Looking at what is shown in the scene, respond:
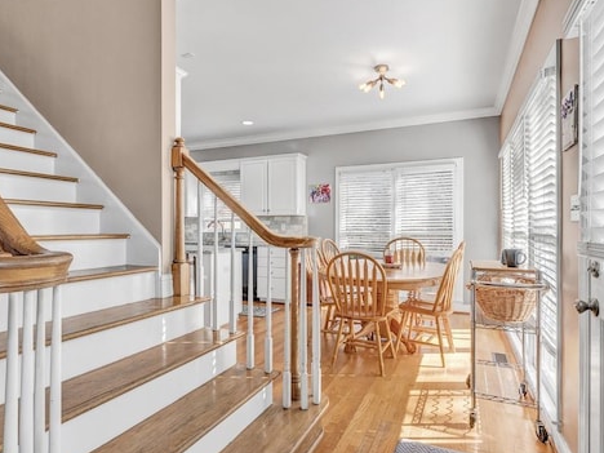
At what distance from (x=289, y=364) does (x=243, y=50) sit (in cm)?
260

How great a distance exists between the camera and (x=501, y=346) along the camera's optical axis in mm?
3481

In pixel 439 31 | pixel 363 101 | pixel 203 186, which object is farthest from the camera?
pixel 363 101

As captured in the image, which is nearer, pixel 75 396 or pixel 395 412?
pixel 75 396

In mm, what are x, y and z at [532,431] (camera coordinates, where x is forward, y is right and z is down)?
(2066, 1275, 1131)

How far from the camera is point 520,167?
3.17 meters

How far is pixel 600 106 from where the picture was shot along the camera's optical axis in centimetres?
124

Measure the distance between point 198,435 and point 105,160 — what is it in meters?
1.82

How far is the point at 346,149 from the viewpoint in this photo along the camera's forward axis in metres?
5.68

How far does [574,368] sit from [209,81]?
12.8 feet

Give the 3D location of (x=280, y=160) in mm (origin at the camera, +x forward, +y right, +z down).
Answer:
(5881, -298, -988)

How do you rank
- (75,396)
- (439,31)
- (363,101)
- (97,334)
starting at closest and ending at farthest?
(75,396), (97,334), (439,31), (363,101)

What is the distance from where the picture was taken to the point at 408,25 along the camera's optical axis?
2.80 m

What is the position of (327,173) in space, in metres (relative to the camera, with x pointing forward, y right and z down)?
(5.81, 0.39, -0.79)

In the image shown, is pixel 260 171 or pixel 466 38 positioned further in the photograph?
pixel 260 171

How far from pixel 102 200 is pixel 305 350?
1.58m

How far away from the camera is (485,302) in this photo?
213 cm

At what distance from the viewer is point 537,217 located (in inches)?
99.0

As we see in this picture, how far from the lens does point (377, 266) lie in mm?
2789

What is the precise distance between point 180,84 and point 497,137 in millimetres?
3736

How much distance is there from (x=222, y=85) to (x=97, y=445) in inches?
141

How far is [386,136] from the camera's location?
5.39 m
